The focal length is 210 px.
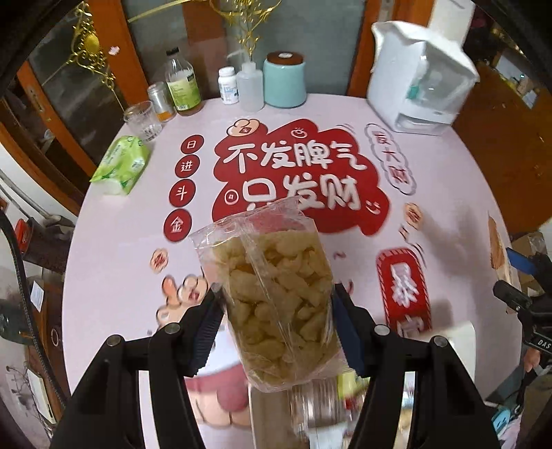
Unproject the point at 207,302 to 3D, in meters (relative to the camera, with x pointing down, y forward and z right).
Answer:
(0.032, 0.094, -0.032)

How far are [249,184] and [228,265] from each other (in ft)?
0.906

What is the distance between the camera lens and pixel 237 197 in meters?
0.353

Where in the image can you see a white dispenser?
(417, 76)

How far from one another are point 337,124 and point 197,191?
0.347 m

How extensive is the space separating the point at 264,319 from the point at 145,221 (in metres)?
0.338

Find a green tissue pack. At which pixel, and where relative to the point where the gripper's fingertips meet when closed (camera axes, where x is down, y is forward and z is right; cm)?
(120, 165), offset (-17.9, 21.7, -32.5)

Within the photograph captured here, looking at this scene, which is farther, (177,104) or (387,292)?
(177,104)

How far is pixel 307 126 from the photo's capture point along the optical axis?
430 millimetres

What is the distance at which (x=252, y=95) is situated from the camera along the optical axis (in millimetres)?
419

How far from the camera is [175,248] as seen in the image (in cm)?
31.6

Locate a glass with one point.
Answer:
(141, 119)

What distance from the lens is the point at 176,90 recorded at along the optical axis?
378 mm

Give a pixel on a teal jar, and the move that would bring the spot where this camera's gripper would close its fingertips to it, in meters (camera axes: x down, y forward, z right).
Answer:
[284, 80], offset (-0.378, 0.256, 0.023)

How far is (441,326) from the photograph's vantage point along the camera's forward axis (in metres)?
0.256

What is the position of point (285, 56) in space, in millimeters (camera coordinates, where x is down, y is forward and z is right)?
(-400, 355, 26)

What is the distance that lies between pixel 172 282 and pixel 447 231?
20.38 inches

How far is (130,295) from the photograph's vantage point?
282 millimetres

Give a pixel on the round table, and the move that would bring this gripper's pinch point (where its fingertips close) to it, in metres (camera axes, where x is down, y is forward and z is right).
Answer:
[120, 259], offset (0.011, 0.176, -0.275)

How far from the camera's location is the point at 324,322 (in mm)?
98

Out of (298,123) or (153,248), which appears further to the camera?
(298,123)
